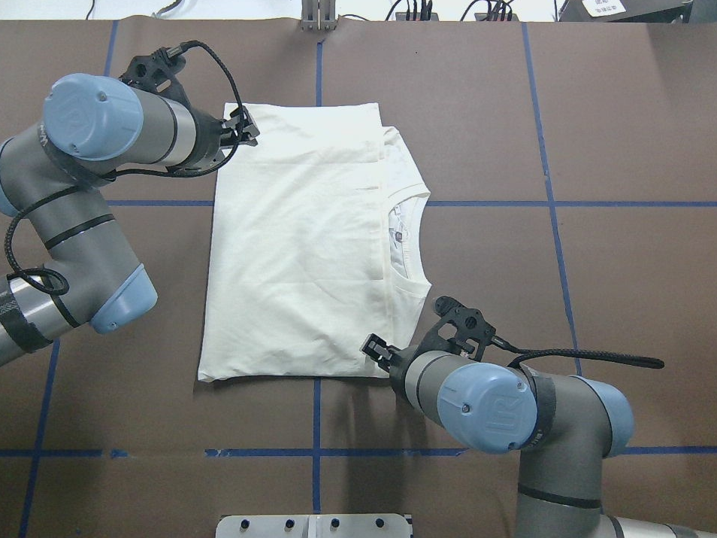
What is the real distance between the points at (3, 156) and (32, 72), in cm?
58.1
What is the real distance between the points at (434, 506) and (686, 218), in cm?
64.2
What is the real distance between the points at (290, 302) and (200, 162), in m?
0.279
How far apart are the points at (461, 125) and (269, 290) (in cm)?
46.8
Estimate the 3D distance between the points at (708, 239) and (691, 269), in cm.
7.1
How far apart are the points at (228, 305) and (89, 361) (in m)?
0.227
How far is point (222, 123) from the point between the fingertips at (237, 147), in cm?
11.3
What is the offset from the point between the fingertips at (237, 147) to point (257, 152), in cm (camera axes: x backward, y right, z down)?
-14.4, 1.0, -2.5
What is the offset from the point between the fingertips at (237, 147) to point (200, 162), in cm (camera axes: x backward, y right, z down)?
15.1, -1.7, 5.1
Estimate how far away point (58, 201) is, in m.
0.522
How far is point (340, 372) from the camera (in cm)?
78.9
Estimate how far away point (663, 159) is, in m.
0.937
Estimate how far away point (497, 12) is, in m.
1.130
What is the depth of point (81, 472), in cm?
74.1
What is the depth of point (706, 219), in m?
0.893
